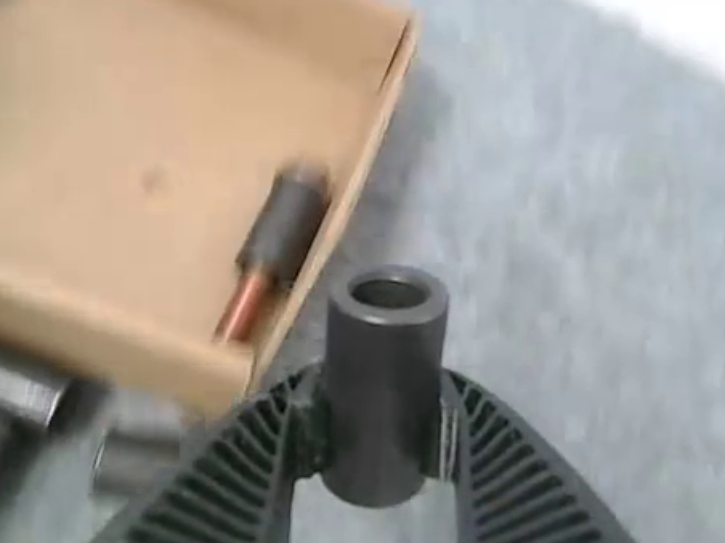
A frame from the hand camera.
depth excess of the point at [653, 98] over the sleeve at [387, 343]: 23.0 centimeters
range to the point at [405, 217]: 26.2 centimeters
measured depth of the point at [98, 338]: 18.4 centimeters
